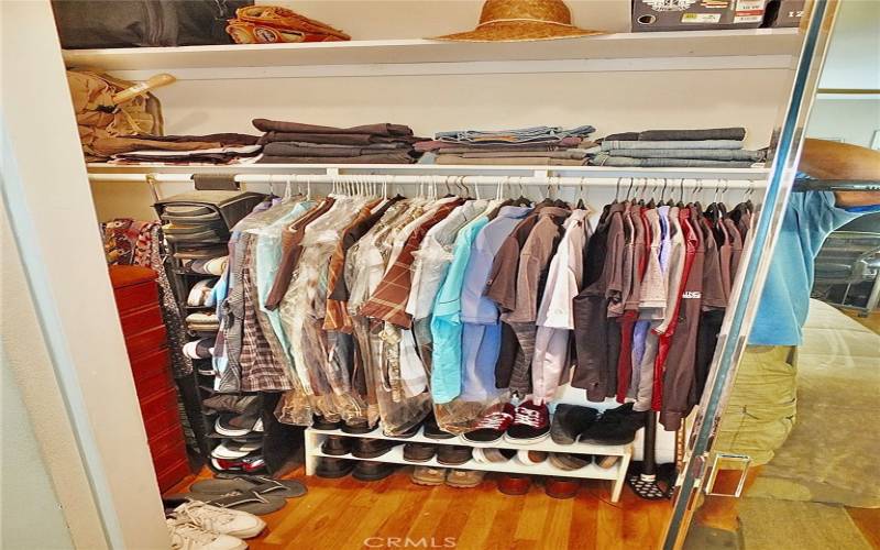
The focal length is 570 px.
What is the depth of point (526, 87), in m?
1.97
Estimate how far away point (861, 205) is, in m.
0.84
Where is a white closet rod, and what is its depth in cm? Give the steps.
Position in the image: (441, 179)
Endpoints: (89, 174), (760, 185)
Size in pixels = sqrt((760 - 89)**2 + (185 - 174)**2) = 671 px
Actual size ~ 215.0 cm
Depth = focal length * actual size / size in pixels = 570 * 215.0 / 671 = 182.6 cm
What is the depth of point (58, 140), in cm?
96.8
